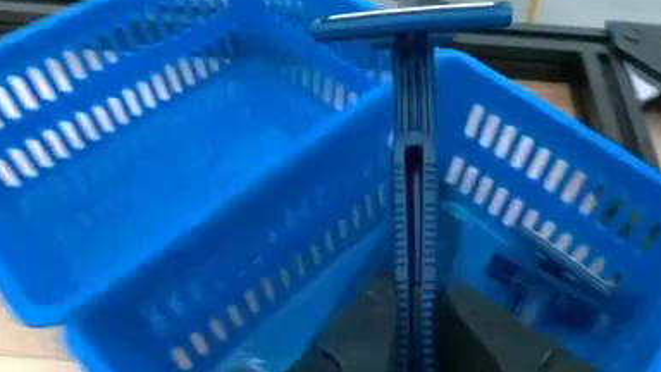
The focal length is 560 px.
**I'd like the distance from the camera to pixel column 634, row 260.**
6.6 in

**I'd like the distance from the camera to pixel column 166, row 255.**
5.8 in

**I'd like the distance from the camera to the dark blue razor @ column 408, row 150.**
4.1 in

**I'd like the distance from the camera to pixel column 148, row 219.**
8.7 in

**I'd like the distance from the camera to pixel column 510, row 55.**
10.2 in

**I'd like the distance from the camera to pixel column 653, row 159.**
8.0 in

